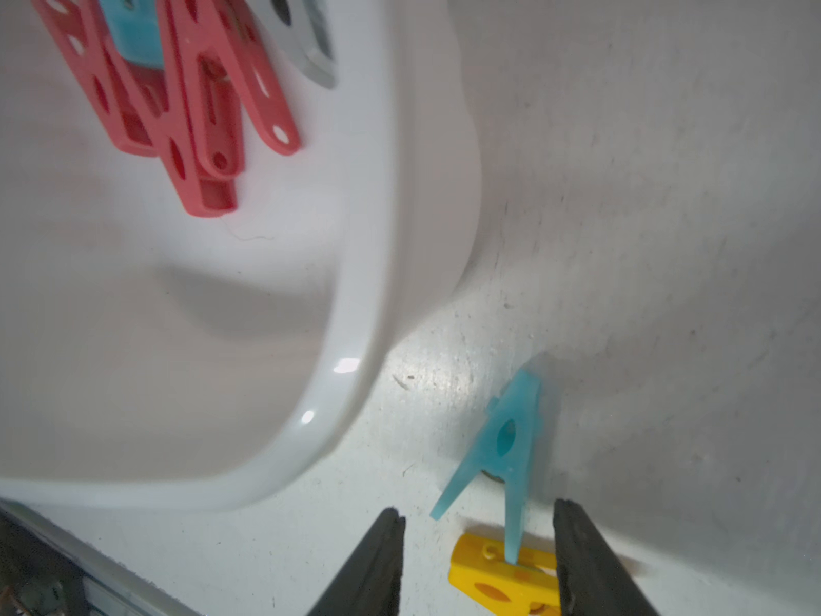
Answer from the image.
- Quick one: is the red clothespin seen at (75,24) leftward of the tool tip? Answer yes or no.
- yes
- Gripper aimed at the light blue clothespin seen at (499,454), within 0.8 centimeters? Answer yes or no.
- no
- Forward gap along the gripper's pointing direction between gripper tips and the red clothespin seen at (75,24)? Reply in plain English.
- Only counting the approach direction, the red clothespin seen at (75,24) is forward of the fingertip plane by 0.064 meters.
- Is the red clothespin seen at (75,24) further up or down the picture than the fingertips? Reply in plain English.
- The red clothespin seen at (75,24) is further up in the picture.
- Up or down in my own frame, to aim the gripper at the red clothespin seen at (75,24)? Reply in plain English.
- In gripper coordinates, the vertical direction toward the red clothespin seen at (75,24) is up.
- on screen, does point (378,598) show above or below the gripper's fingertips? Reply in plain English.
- Point (378,598) appears below the gripper's fingertips in the photo.
